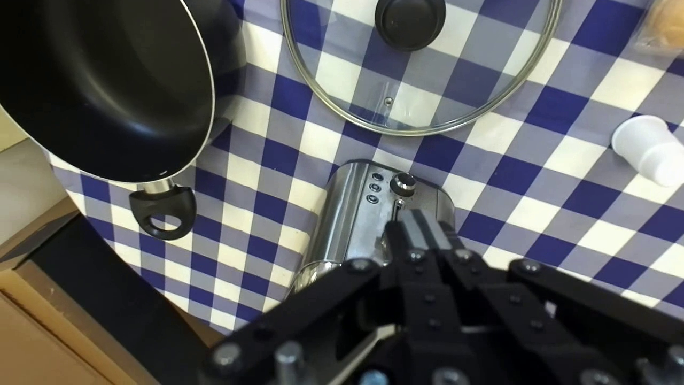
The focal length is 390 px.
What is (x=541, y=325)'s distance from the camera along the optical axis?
9.0 centimetres

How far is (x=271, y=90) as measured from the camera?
1.475 ft

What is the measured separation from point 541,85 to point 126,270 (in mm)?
931

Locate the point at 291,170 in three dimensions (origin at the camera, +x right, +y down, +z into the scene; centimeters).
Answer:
(-6.5, -2.9, 50.4)

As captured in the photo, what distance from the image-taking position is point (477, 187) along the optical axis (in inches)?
18.03

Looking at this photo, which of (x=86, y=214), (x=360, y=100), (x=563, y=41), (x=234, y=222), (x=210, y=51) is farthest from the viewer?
(x=86, y=214)

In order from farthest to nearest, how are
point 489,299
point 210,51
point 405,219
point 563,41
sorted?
point 563,41 > point 210,51 > point 405,219 > point 489,299

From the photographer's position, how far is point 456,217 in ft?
1.593

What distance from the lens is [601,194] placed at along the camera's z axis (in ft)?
1.414

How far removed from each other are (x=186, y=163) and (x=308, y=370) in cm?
35.7

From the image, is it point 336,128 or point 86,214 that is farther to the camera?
point 86,214

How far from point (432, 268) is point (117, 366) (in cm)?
97.0

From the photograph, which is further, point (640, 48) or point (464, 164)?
point (464, 164)

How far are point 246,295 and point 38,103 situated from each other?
394mm

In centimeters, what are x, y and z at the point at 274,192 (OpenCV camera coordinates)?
(-9.2, -0.1, 53.0)

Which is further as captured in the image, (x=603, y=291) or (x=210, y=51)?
(x=210, y=51)

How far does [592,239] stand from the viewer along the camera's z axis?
1.518 ft

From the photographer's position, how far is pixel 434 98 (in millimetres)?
413

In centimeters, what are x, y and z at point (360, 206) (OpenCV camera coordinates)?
(1.9, 1.3, 39.2)

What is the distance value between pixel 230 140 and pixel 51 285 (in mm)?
574

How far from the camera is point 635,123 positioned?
0.373 metres

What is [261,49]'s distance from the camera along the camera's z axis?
1.403ft

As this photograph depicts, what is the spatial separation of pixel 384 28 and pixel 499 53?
0.121m
